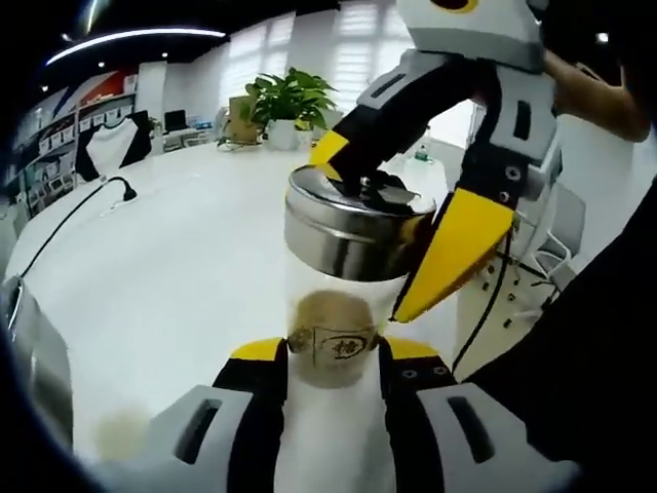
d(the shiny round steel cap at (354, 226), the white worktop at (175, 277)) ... 20.3 cm.
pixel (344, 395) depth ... 11.4 cm.
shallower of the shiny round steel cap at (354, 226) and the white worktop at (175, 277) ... The shiny round steel cap.
